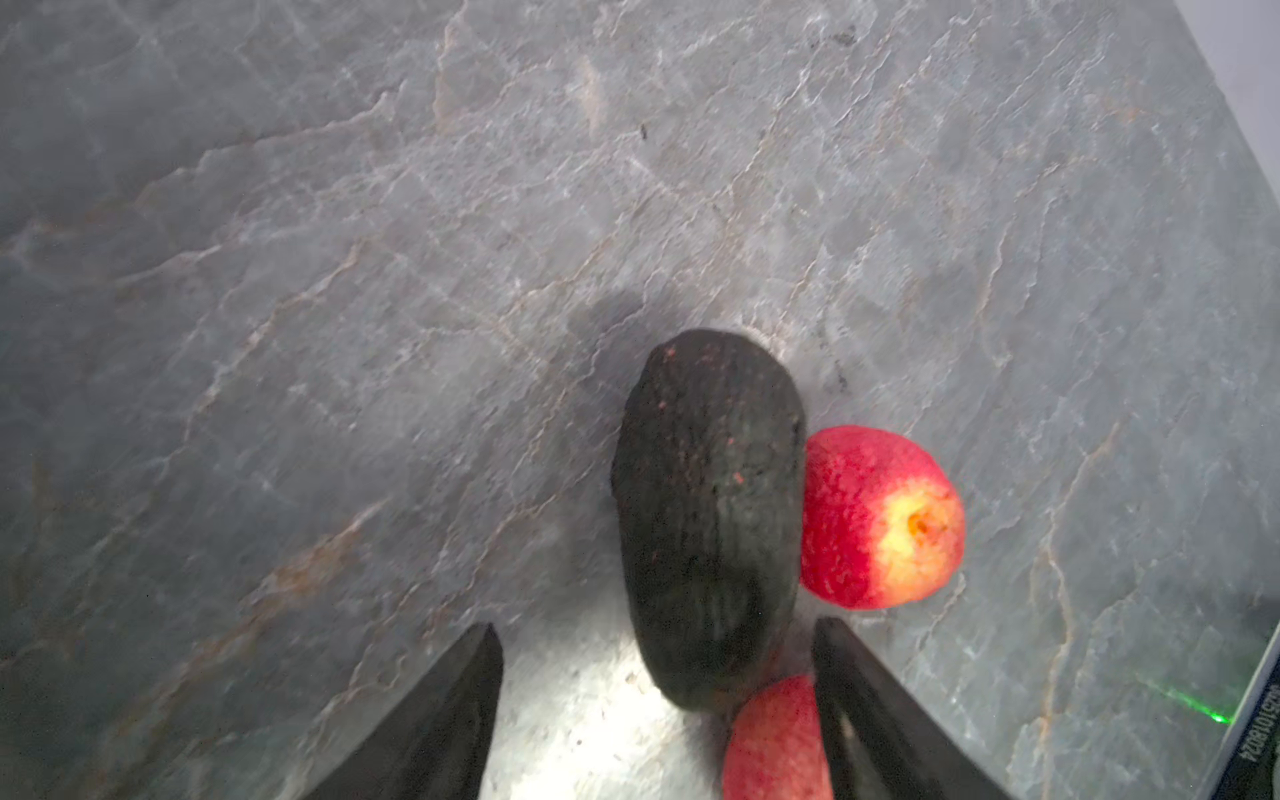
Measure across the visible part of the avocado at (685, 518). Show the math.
Real size ≈ 4.7 cm
Opposite edges: (619, 516), (801, 524)
Size in the image = √((801 - 619)² + (524 - 516)²) = 182 px
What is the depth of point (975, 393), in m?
0.19
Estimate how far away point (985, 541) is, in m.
0.18
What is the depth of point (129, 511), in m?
0.11
